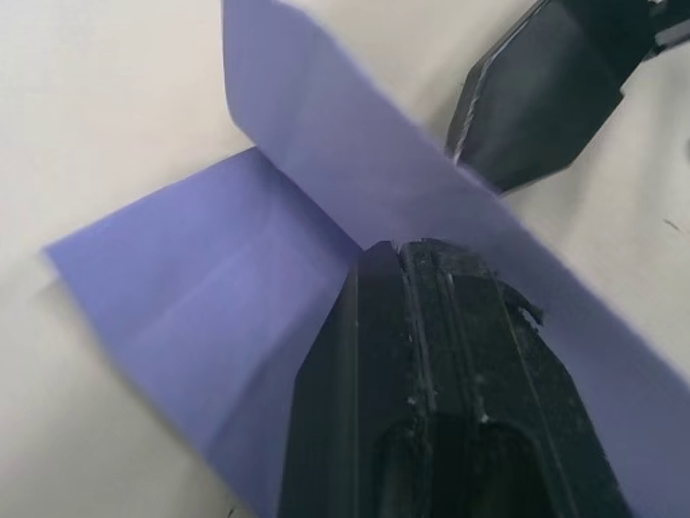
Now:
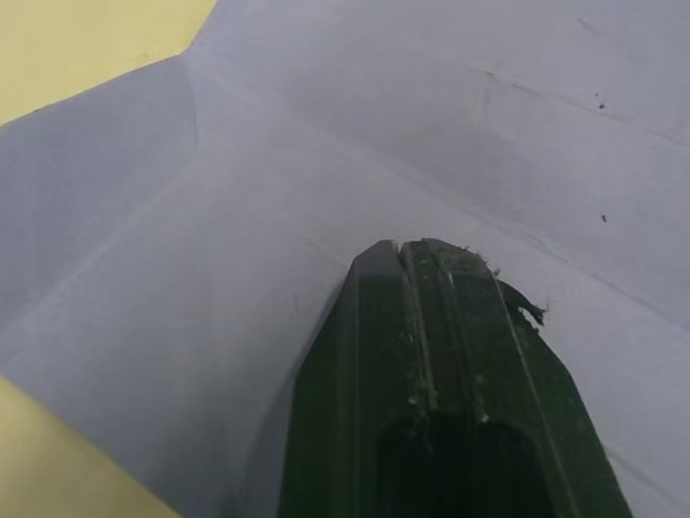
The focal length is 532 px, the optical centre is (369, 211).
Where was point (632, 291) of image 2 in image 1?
hidden
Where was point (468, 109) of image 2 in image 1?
hidden
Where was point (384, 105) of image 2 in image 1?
hidden
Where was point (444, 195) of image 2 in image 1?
hidden
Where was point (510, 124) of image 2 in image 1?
hidden
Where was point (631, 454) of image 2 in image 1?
out of view
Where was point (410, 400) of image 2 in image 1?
on the gripper
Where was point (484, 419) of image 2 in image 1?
on the gripper
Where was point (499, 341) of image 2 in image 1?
on the gripper
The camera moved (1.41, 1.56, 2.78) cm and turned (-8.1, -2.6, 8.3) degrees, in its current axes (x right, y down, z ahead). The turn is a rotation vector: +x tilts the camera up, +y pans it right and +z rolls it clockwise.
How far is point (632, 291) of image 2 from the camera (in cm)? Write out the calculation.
Same point in image 1: hidden, so can't triangulate
Estimated depth ~ 9.8 cm
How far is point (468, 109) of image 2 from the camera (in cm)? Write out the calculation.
Same point in image 1: hidden, so can't triangulate
Estimated depth ~ 11.6 cm
